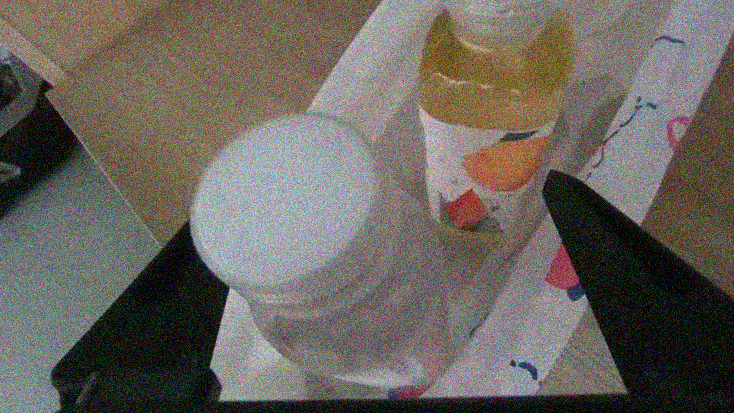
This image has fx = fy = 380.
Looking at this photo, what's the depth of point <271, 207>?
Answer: 6.6 centimeters
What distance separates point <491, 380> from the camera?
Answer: 13.5 centimeters
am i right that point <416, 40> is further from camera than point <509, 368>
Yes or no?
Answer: yes
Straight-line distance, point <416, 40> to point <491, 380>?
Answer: 18.1 centimeters
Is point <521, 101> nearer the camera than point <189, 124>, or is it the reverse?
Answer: point <521, 101>
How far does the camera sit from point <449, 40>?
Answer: 14.3 centimeters
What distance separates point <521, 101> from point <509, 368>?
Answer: 9.9 centimeters
